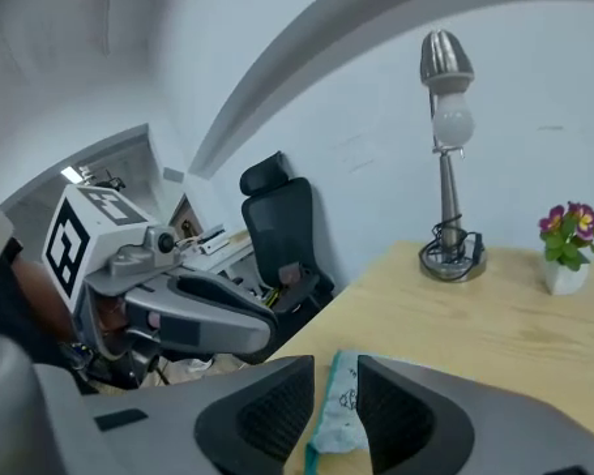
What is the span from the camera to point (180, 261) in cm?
19.1

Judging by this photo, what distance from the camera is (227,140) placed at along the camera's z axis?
134.0 centimetres

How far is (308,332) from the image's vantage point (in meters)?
0.351

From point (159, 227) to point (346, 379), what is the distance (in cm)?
26.4

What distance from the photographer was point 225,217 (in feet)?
6.730

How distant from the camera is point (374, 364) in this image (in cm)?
8.1

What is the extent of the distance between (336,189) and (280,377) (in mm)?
847

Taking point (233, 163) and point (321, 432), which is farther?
point (233, 163)

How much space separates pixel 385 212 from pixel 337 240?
0.337 metres

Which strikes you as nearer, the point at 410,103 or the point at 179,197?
the point at 410,103

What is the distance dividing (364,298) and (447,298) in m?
0.165

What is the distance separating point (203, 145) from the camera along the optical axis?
4.495 ft

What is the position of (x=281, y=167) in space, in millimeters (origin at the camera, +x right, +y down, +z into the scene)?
(-79, -333, 936)

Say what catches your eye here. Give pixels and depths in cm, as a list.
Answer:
- pouch (340, 409): 17.6 cm

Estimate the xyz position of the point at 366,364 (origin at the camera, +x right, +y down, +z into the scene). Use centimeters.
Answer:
(3.3, 6.5, 8.3)

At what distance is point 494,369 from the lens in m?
0.133

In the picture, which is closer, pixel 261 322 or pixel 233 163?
pixel 261 322

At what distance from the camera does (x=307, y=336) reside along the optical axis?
343mm
